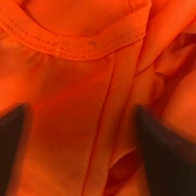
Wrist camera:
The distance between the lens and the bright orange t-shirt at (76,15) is 15.8 cm.
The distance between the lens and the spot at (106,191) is 16.2 cm.
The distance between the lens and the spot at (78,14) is 15.8 cm.
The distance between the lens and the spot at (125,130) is 14.6 cm.
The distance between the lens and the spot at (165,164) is 8.4 cm.
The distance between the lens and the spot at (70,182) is 15.4 cm.
